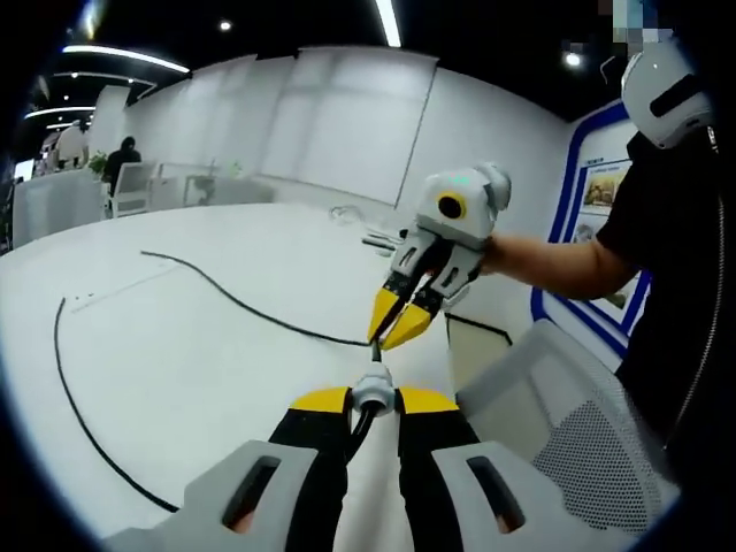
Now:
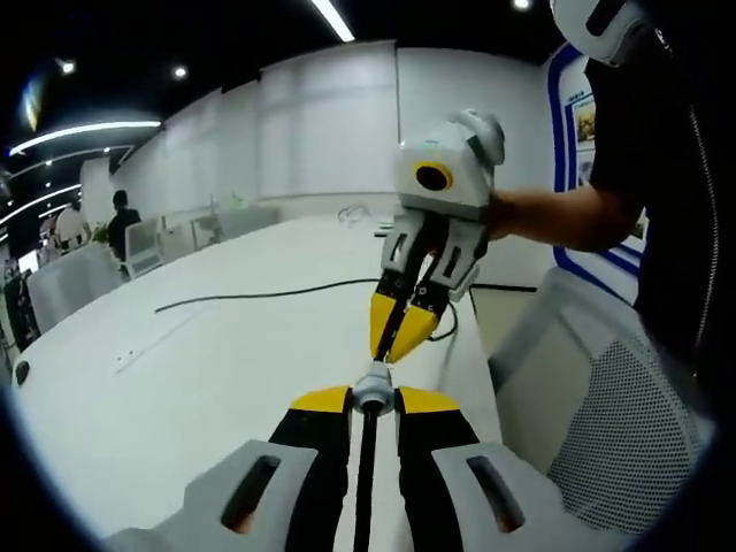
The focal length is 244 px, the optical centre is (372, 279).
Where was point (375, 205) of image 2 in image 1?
[368, 211]
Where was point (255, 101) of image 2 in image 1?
[285, 78]
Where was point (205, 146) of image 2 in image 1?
[223, 107]
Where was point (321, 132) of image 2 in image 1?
[338, 126]
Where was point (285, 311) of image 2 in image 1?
[260, 292]
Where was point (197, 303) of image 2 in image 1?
[172, 260]
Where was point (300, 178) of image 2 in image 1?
[303, 165]
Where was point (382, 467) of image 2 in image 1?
hidden
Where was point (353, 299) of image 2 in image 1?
[330, 299]
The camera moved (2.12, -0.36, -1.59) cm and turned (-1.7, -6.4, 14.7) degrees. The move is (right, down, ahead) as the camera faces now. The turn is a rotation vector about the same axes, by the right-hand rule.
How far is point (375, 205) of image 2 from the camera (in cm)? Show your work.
In image 1: (368, 211)
Lens distortion: small
Corrected for the turn = (368, 211) rotated by (1.7, 6.4, -14.7) degrees = (377, 203)
Shift in x = 377 - 375 = 2 px, too small to triangulate
Depth by eye ≈ 241.5 cm
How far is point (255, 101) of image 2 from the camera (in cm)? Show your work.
In image 1: (285, 78)
Lens distortion: too large to triangulate
Depth by eye ≈ 221.5 cm
